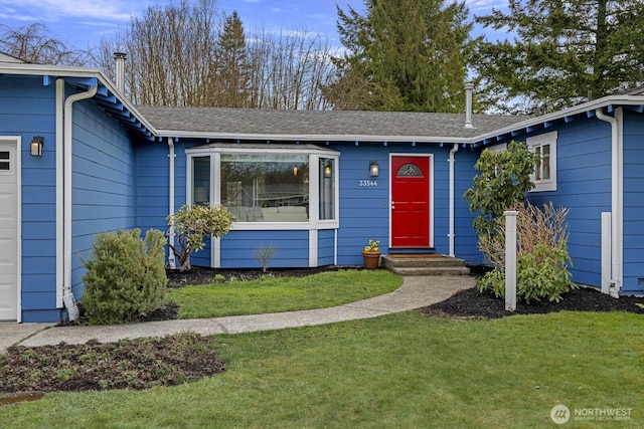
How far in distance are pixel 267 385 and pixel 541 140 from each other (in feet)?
22.0

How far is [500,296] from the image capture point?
6289mm

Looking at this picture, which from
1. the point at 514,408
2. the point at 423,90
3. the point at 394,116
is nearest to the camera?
the point at 514,408

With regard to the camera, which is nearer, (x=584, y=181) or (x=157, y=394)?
(x=157, y=394)

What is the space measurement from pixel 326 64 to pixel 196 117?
10.0 meters

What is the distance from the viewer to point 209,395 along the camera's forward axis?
125 inches

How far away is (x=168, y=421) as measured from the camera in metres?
2.80

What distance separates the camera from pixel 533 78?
18.9m

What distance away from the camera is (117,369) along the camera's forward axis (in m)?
3.68

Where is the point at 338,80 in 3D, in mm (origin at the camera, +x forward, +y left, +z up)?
(19312, -638, 5141)

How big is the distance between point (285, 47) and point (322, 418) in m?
17.6

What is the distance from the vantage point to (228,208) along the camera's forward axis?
9148 mm

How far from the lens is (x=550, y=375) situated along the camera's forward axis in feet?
11.7

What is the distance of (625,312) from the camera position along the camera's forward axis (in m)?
5.59

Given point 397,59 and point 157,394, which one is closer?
point 157,394

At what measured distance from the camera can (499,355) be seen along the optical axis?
4047mm

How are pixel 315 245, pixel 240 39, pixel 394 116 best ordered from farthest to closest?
pixel 240 39, pixel 394 116, pixel 315 245

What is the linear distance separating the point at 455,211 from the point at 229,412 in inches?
310

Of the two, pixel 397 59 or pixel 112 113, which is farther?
pixel 397 59

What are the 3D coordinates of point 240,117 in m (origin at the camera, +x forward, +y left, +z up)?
(10.77, 1.73, 2.09)

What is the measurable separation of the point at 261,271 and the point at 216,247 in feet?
3.03

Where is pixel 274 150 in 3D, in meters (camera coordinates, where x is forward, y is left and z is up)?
(9.14, 0.87, 1.17)

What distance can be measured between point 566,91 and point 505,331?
52.3 feet
